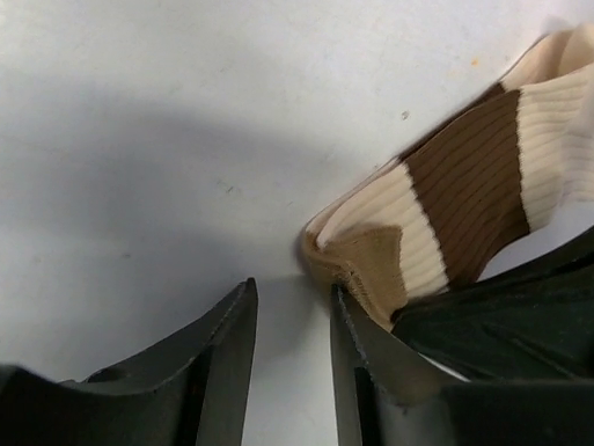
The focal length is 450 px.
Q: Are the camera and point 508,155 separated by more than 9 cm?
A. Yes
B. No
A: A
Q: Which is nearer to the camera, would you say: point 286,109 or point 397,203?
A. point 286,109
B. point 397,203
A: A
Q: Which has more distance from the camera: point 141,34 or point 316,378?
A. point 141,34
B. point 316,378
A: B
Q: Less than 23 cm between the lens and point 314,409?
A. Yes
B. No
A: A
Q: Not the pixel distance, the real one: how far is point 397,203 from point 316,378?
A. 8 cm
B. 4 cm
A: A
Q: Where along the depth axis is point 232,434, counting from the camera?
A. 22 cm
B. 105 cm
C. 48 cm
D. 10 cm
A: D
